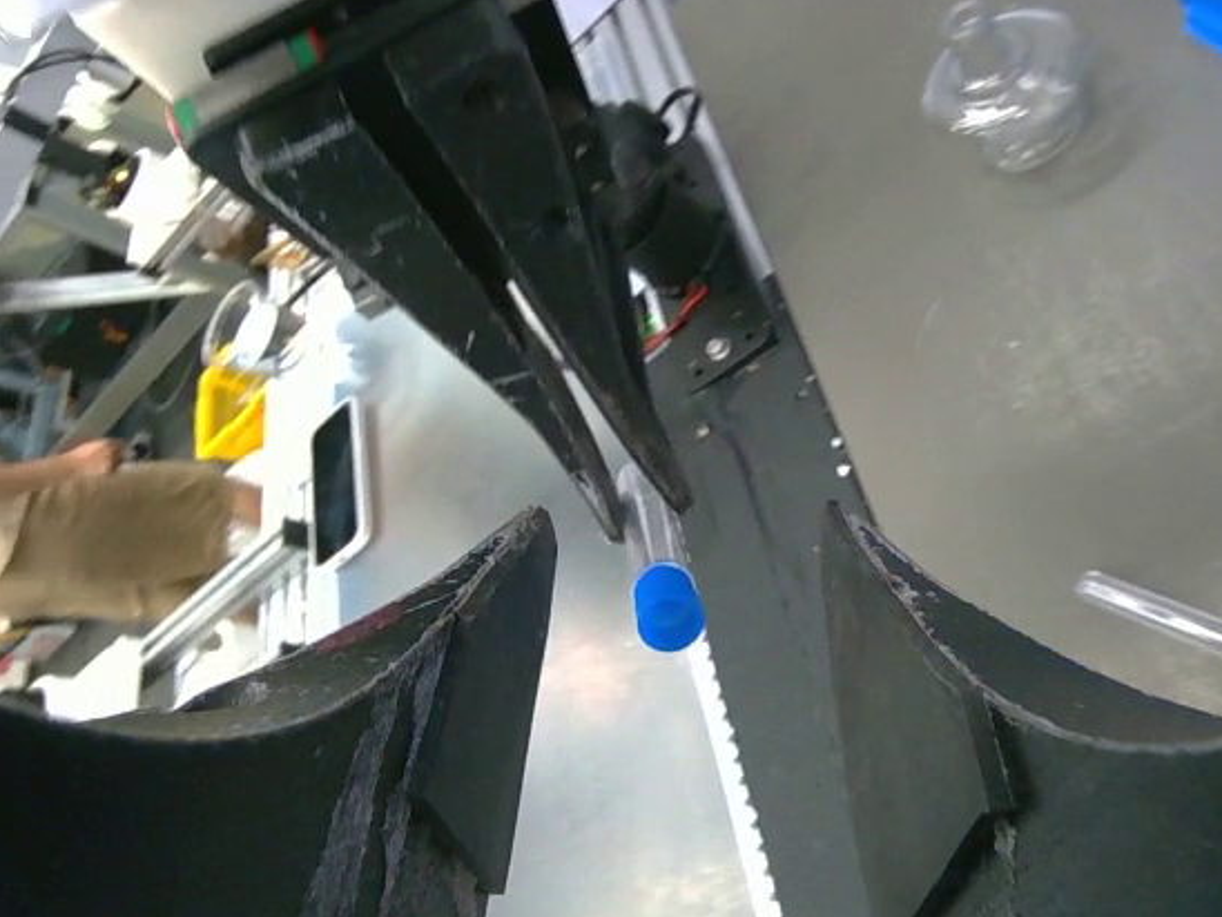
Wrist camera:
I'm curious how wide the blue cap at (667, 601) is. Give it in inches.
0.5 inches
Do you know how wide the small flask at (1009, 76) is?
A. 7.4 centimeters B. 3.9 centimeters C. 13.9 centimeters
A.
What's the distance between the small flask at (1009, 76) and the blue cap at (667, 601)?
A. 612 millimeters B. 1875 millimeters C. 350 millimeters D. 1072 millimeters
C.
